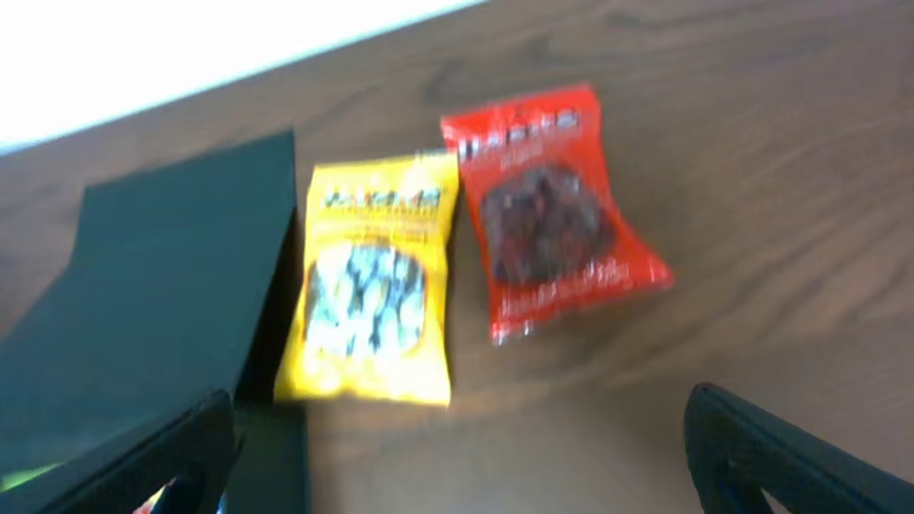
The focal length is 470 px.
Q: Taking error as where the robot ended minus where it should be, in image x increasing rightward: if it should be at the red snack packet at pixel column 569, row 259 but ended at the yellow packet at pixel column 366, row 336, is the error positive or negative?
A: negative
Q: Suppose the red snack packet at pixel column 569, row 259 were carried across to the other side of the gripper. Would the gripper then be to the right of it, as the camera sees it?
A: yes
